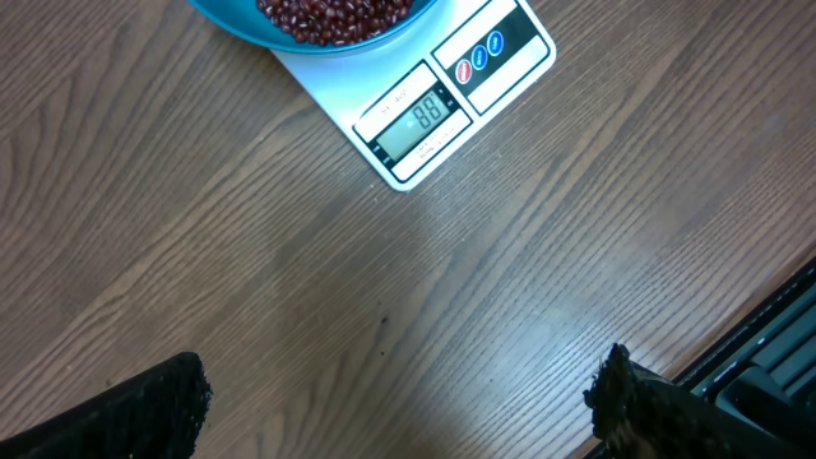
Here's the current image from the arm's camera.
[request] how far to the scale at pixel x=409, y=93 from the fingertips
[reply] About 22.7 cm.
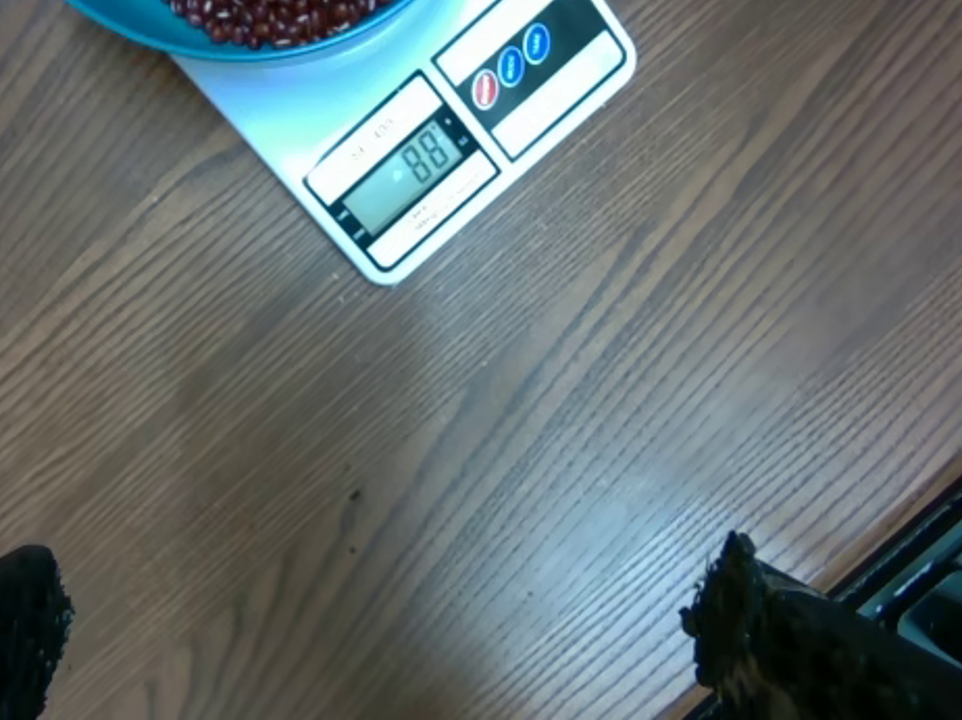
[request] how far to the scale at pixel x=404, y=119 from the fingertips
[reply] About 22.8 cm.
